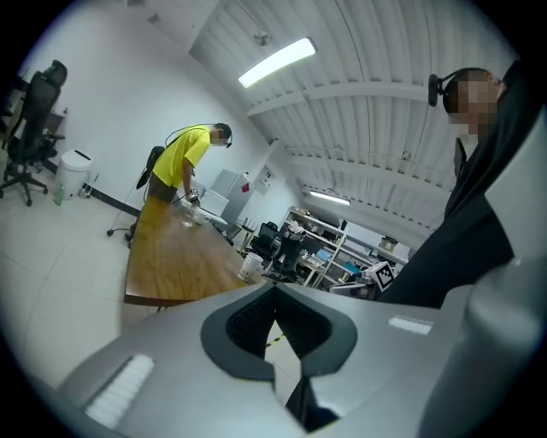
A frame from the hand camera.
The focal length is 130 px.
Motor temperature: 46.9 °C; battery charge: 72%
how far away is the point at 274,262 from the point at 250,267
(Unit: m) Just the number.
Answer: 2.04
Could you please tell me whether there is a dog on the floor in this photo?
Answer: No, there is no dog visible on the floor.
How far does the point at 250,267 lie from the point of view of this shot? (Unit: m) Just the number.
Answer: 0.53
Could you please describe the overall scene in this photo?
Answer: The photo shows an indoor workspace with white walls and a ribbed white ceiling, seen at a tilt through a fisheye lens. Two people wearing headgear are present, one leaning over a wooden table and the other close to the camera on the right. Office chairs and cluttered shelves are visible in the room, and grey and black gripper parts fill the foreground.
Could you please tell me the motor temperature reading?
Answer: 46.9 °C
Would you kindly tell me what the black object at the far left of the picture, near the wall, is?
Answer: It is a black office chair.
